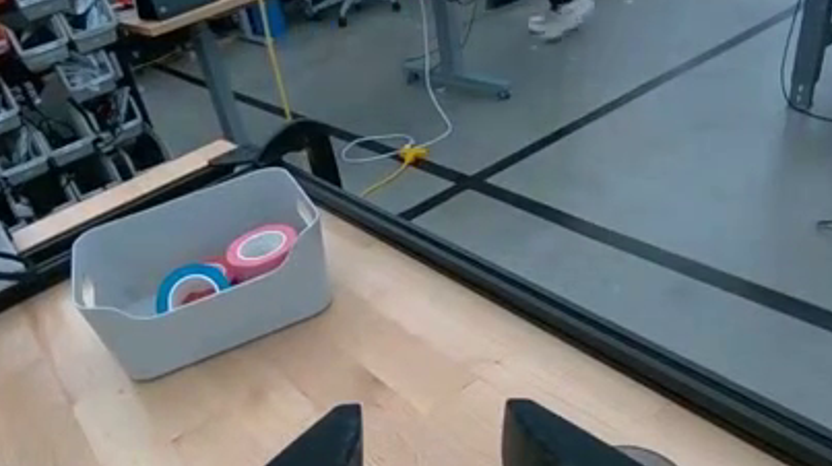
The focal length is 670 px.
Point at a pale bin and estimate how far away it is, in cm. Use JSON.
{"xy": [199, 310], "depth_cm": 50.3}
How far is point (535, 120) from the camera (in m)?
2.797
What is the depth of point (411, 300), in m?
0.541
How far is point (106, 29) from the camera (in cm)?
206.6
